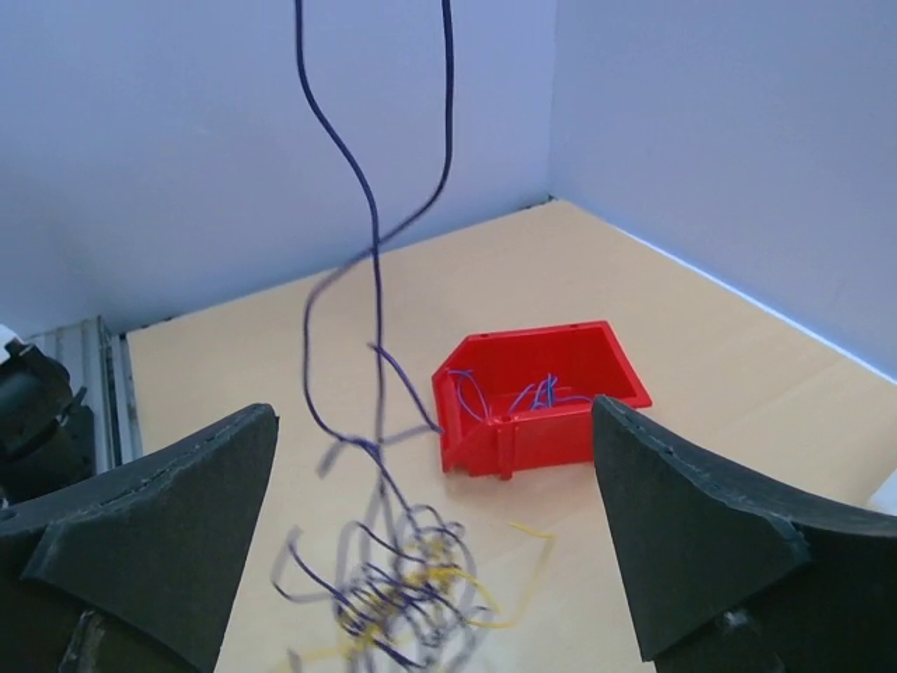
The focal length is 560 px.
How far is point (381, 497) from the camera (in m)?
0.49
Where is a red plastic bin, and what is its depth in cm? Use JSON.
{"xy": [524, 438], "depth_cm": 46.7}
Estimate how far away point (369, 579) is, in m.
0.43
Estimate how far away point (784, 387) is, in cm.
56.8
